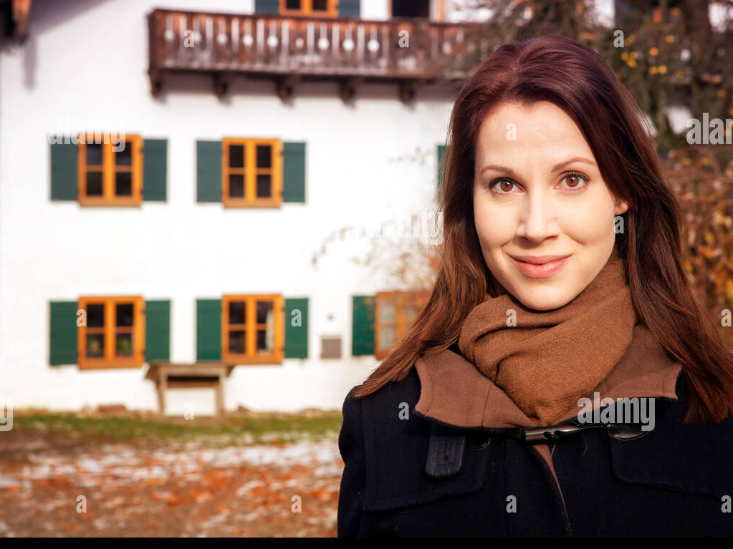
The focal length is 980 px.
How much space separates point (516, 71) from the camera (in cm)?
185

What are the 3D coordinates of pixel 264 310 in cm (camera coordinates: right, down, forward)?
(-188, 66, 1823)

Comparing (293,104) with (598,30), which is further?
(293,104)

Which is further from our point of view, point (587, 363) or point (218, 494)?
point (218, 494)

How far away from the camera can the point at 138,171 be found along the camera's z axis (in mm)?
17535

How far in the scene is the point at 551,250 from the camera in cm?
180

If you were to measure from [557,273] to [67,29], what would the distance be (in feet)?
56.4

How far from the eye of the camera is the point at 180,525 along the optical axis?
9134mm

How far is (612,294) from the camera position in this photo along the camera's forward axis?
6.16 ft

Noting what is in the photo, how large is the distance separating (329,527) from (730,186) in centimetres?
421

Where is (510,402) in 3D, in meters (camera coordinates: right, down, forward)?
(0.26, 0.24, 1.80)

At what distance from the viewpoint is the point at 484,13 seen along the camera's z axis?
47.4ft

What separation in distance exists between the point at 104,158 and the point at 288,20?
4.06m

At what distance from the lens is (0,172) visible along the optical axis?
17.6 meters

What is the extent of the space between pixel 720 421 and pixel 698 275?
567cm

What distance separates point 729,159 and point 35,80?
1283 cm

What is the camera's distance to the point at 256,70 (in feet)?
56.3

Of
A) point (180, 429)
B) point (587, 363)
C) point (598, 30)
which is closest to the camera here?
point (587, 363)

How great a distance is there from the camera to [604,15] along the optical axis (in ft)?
42.2

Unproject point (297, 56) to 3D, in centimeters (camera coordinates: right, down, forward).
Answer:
(-121, -384, 1735)

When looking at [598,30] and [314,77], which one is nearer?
[598,30]

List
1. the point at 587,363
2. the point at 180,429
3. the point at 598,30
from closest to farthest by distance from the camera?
the point at 587,363
the point at 598,30
the point at 180,429

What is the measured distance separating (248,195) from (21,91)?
4376 millimetres
